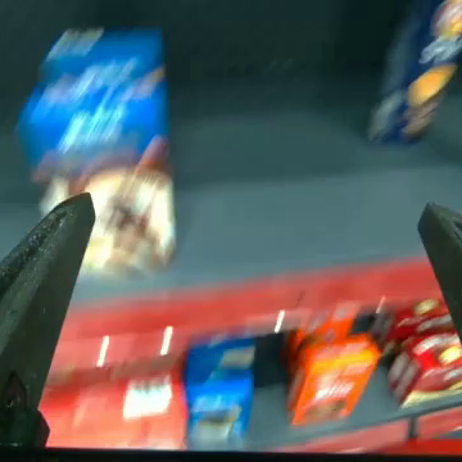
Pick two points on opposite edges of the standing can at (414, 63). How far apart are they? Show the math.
Real size ≈ 7.3 cm
Edge pixels: (389, 53), (450, 79)
Size in pixels = √((450 − 389)² + (79 − 53)²) = 66 px
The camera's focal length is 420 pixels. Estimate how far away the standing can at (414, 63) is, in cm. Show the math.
Distance from the camera = focal length × real size / size in pixels = 420 × 7.3 / 66 = 46.5 cm
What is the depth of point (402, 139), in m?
0.514
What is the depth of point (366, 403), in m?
0.696
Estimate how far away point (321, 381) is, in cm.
60.0
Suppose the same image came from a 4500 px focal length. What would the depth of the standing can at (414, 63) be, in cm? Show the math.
Distance from the camera = focal length × real size / size in pixels = 4500 × 7.3 / 66 = 497.7 cm
